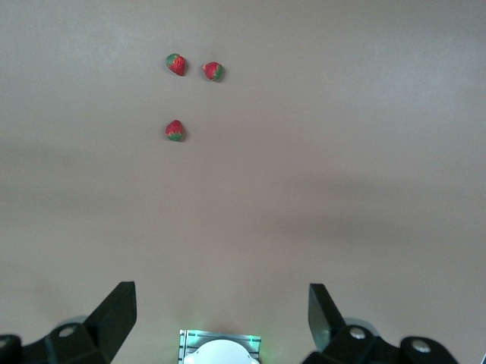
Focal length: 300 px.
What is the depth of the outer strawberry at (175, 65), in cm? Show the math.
Physical size ≈ 3.2 cm
Opposite edges: (175, 54), (175, 73)
Size in the image = 73 - 54 = 19 px
Depth = focal length × physical size / size in the image = 300 × 3.2 / 19 = 50.5 cm
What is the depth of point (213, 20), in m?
0.515
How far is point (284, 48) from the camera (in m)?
0.531
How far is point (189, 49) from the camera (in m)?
0.528
